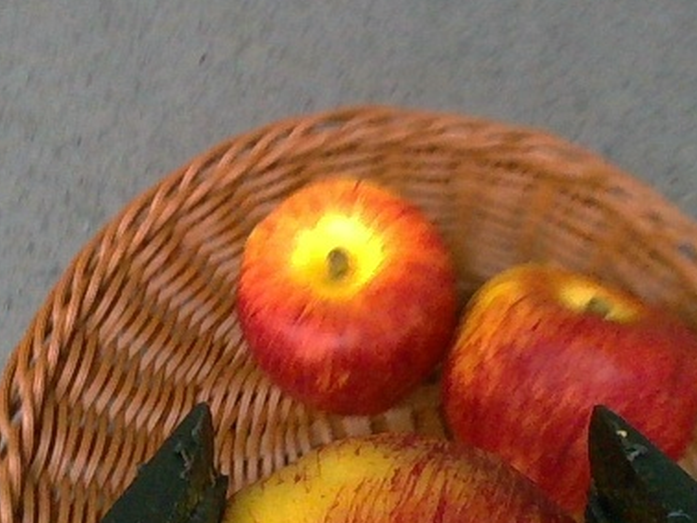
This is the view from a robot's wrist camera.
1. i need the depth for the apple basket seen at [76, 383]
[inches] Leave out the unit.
8.9
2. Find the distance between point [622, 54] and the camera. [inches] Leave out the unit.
13.6
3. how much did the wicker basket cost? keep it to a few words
can't tell from the photo
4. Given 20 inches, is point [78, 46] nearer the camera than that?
yes
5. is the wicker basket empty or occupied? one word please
occupied
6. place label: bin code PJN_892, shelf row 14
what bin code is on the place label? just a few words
bin code PJN_892
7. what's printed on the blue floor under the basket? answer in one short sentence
the surface under the basket is gray, not blue, and no printing is visible on it.
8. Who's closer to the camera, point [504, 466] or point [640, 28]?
point [504, 466]
